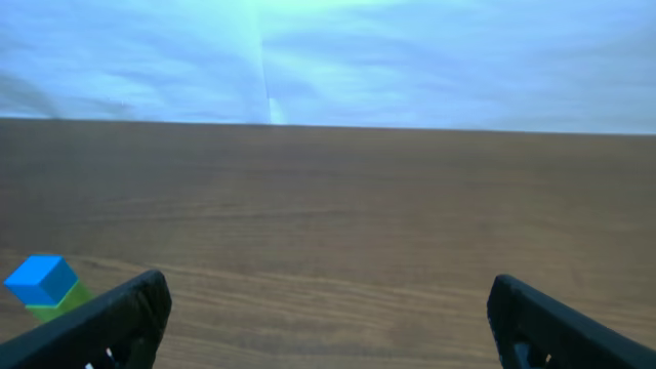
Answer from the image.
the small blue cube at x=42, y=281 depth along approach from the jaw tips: 10.3 centimetres.
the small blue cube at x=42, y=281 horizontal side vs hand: Left.
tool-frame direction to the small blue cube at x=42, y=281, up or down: Down.
